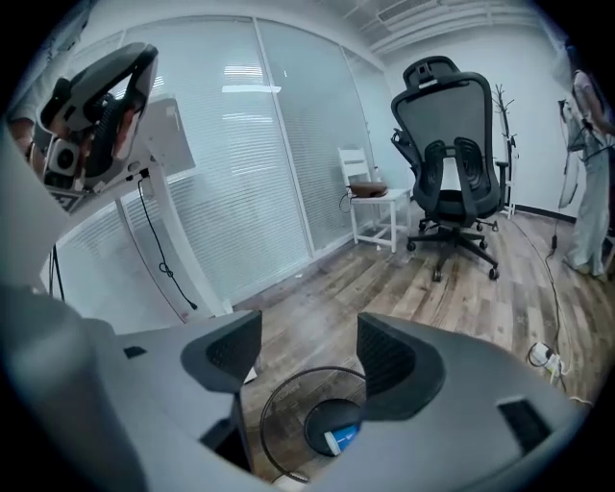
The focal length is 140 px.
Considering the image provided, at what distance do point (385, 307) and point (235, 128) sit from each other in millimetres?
1335

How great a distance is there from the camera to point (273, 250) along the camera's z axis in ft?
3.446

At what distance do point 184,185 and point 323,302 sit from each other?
3.415 feet

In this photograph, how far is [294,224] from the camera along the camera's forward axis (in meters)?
1.109

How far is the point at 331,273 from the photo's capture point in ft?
3.376

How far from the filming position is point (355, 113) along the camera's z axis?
1.224m

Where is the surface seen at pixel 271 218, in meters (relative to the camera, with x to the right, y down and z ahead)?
(-0.256, -0.170, 0.998)

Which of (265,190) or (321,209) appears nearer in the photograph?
(265,190)

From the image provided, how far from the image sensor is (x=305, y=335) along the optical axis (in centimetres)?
61.0

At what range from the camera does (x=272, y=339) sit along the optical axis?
0.615 meters

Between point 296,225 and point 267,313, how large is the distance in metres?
0.661

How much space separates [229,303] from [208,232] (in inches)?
18.89

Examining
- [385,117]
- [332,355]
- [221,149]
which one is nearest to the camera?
[332,355]

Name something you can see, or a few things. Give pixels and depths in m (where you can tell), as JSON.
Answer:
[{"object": "black office chair", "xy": [452, 163]}, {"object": "small white chair", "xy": [370, 208], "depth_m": 1.644}]

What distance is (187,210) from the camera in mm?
692

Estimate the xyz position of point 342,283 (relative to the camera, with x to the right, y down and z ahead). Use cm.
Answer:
(21.8, 26.1, 89.6)

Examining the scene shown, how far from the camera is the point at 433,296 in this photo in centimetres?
59.4

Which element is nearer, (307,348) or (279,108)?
(307,348)
